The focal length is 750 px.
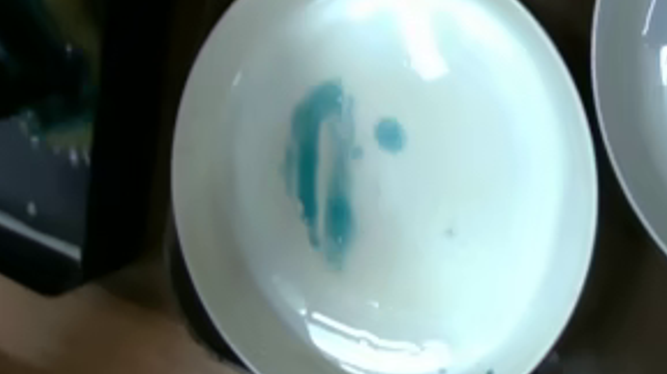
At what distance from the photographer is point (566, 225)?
0.848ft

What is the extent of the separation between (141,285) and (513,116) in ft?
0.706

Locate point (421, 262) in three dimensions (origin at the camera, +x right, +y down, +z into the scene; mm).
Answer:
(35, 29, 293)

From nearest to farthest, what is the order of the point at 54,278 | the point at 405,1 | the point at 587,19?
the point at 587,19 < the point at 405,1 < the point at 54,278

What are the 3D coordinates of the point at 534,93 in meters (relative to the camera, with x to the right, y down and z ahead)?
(0.072, -0.034, 0.263)

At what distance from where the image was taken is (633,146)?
0.236m

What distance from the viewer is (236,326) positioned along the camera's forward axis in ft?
1.072

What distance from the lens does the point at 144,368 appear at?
1.287 ft

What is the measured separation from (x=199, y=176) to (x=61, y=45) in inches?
3.95

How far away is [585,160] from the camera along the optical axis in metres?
0.248

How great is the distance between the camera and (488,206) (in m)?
0.276

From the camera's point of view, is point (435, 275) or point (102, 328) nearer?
point (435, 275)

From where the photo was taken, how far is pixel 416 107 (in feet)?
0.946

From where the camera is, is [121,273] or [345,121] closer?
[345,121]

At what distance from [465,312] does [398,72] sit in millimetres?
96

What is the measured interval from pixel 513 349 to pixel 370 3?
143mm

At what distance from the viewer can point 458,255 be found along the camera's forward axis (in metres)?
0.284

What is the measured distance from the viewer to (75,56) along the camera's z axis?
37.2 cm

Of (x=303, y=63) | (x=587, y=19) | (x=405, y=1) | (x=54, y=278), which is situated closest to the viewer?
(x=587, y=19)

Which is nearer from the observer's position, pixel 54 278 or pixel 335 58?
pixel 335 58

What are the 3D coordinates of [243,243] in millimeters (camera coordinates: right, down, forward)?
(-39, 25, 340)

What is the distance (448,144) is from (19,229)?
0.262 metres

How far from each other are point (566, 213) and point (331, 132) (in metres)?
0.103
